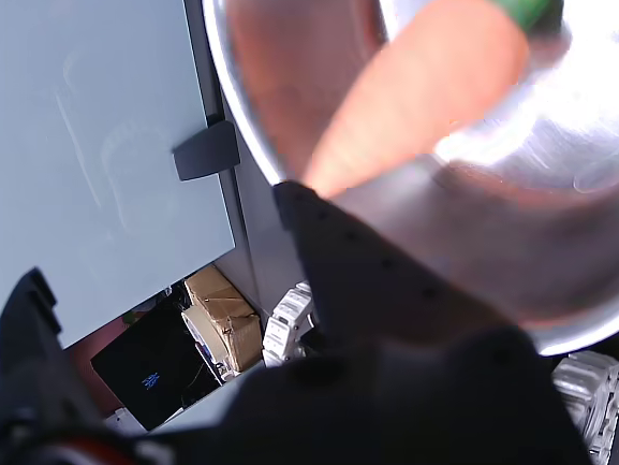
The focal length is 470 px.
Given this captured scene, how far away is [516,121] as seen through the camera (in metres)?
0.208

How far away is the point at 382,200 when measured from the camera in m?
0.239

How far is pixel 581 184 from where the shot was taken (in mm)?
188

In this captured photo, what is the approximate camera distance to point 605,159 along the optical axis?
0.174 metres

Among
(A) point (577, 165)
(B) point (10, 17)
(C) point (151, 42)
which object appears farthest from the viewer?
(C) point (151, 42)

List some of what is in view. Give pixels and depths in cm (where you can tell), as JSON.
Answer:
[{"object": "carrot", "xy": [419, 95]}, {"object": "shiny pan floor", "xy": [602, 132], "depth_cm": 17.2}]

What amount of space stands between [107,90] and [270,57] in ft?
0.774

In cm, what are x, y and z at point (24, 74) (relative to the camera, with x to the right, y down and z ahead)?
(-24.7, -14.0, 31.7)

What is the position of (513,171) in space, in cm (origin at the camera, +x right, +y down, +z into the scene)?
(10.5, -3.2, 21.8)

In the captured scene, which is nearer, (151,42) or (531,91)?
(531,91)

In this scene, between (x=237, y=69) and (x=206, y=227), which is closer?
(x=237, y=69)

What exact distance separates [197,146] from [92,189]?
0.392 feet

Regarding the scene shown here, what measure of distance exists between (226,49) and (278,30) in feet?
0.096

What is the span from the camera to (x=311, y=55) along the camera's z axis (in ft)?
0.761

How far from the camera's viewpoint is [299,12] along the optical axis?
21.8 cm

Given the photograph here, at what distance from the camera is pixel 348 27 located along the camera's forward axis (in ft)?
0.766

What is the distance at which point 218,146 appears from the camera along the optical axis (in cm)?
48.0

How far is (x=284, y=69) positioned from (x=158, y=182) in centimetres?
28.4
